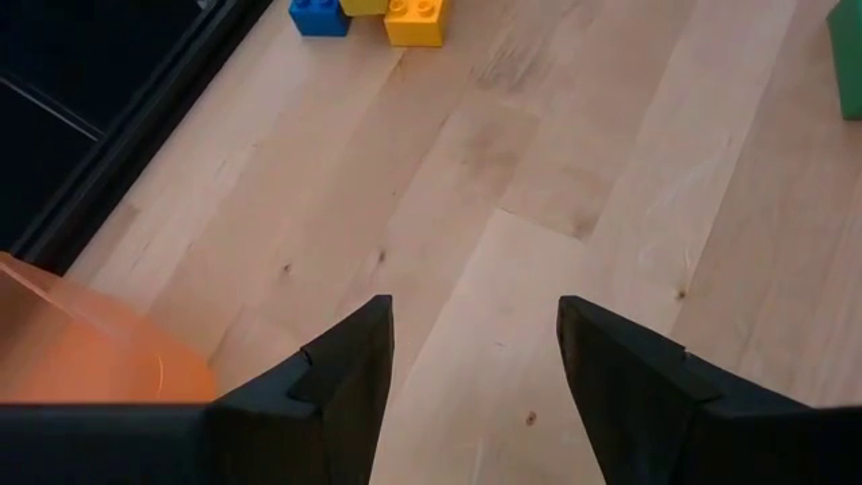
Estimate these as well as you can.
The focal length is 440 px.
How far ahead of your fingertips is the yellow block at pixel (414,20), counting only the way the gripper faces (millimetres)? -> About 178 millimetres
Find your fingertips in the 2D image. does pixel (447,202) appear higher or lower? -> Higher
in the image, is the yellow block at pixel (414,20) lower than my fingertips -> No
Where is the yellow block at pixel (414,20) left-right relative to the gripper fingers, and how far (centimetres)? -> 2.2 centimetres to the left
